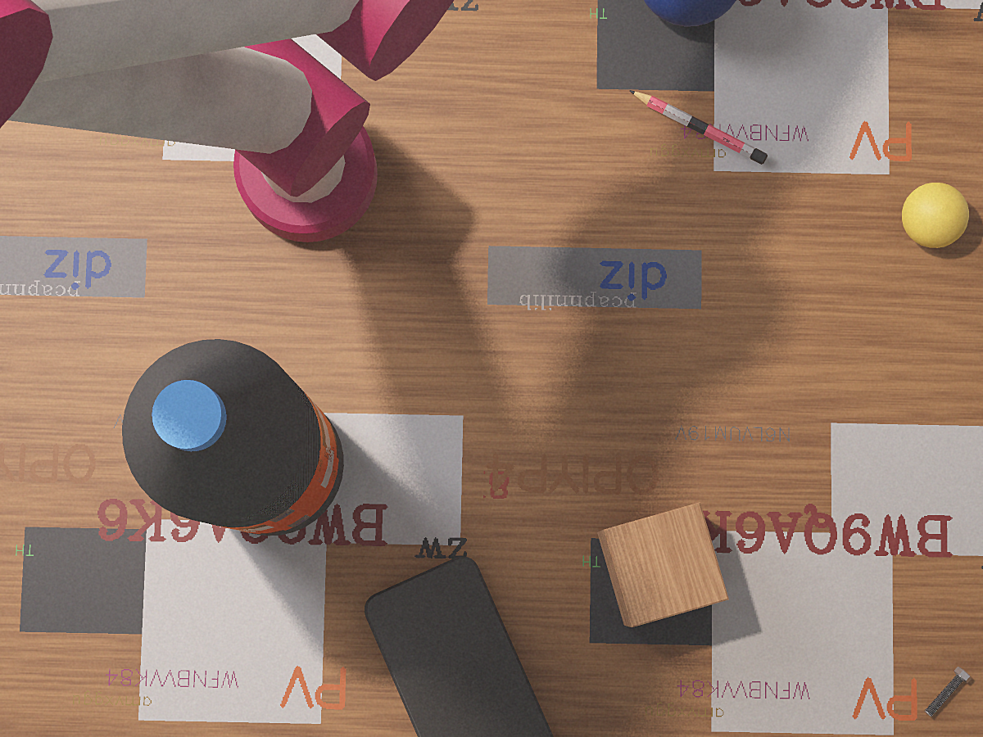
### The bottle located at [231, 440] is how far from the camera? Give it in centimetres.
79.2 cm

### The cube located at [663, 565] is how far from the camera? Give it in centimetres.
100.9 cm

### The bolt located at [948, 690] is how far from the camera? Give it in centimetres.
105.2 cm

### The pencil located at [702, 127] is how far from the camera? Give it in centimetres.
109.2 cm

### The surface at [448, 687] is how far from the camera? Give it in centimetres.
104.9 cm

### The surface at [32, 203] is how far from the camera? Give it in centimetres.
109.2 cm

